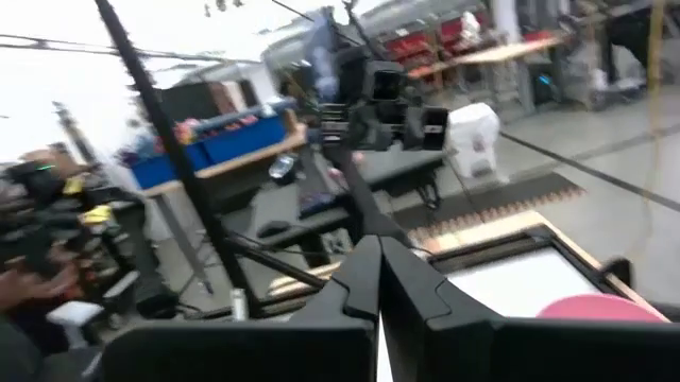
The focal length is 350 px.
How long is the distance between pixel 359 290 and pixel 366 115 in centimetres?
41.7

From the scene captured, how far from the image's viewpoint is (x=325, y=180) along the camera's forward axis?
70.24 inches

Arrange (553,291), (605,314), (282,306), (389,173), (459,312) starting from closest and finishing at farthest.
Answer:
(459,312)
(605,314)
(553,291)
(282,306)
(389,173)

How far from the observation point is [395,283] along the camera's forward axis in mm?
78

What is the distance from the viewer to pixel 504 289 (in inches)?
28.56

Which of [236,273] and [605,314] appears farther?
[236,273]

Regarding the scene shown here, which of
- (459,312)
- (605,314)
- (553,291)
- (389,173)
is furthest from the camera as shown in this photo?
(389,173)

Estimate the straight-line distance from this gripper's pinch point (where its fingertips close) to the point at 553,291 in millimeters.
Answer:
709

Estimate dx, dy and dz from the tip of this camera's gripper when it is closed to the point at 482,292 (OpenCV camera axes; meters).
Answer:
(0.289, 0.191, 0.628)

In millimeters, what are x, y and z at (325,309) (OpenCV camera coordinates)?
(-3, 21, 62)

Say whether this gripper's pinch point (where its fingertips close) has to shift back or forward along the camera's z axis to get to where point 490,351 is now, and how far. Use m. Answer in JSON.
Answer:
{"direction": "back", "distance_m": 0.071}

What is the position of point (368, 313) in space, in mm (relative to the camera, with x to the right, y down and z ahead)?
(4, 21, 61)

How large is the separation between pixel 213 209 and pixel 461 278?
60.5 centimetres

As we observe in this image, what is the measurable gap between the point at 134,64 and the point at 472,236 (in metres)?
0.934

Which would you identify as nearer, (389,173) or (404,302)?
(404,302)

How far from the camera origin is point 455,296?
6.7cm

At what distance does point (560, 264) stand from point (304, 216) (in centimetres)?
103.0

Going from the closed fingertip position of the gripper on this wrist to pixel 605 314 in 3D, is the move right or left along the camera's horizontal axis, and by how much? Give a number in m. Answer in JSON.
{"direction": "right", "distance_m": 0.349}

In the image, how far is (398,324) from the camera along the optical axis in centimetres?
7.7

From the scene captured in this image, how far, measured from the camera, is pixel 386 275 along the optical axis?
0.085 meters

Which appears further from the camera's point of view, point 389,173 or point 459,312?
point 389,173

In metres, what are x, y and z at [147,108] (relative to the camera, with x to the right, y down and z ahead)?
(-0.403, -0.177, 0.702)

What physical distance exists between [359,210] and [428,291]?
29.66 inches

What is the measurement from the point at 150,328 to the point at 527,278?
32.40 inches

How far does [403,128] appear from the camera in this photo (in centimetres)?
48.0

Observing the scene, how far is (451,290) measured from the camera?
69 mm

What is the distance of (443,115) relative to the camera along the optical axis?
1.623 feet
